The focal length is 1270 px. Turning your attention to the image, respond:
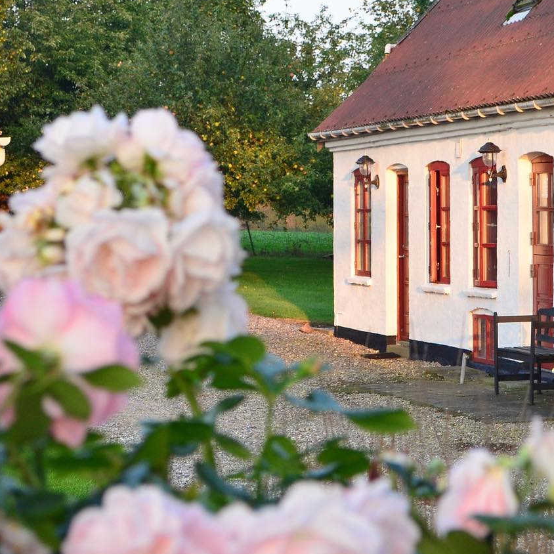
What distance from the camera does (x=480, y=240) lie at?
52.9ft

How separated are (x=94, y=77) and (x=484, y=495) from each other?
3771 cm

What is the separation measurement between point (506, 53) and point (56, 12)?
26737 mm

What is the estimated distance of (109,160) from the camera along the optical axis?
1517 mm

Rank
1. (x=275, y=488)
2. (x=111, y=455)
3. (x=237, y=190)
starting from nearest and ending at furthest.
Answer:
(x=111, y=455) < (x=275, y=488) < (x=237, y=190)

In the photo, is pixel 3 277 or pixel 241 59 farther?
pixel 241 59

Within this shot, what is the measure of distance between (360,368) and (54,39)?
24.0 metres

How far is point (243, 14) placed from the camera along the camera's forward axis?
173ft

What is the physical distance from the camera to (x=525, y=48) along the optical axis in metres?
15.0

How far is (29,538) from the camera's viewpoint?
1123 mm

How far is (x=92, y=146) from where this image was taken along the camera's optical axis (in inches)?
58.7

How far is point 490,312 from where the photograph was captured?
16.0 m

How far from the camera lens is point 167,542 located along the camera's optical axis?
1045 millimetres

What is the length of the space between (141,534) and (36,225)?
574 millimetres

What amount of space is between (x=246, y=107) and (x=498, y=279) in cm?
1804

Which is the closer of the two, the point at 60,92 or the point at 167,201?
the point at 167,201

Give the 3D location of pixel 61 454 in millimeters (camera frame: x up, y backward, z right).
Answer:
(-190, -1388, -231)

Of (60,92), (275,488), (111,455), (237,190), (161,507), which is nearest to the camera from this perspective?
(161,507)

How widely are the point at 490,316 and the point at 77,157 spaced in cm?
1425

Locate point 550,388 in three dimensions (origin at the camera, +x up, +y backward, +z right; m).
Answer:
(-1.15, -13.07, 2.82)

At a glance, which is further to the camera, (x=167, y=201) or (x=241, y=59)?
(x=241, y=59)

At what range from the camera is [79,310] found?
1192 millimetres

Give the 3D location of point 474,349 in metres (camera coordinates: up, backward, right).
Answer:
(-0.95, -16.62, 2.59)
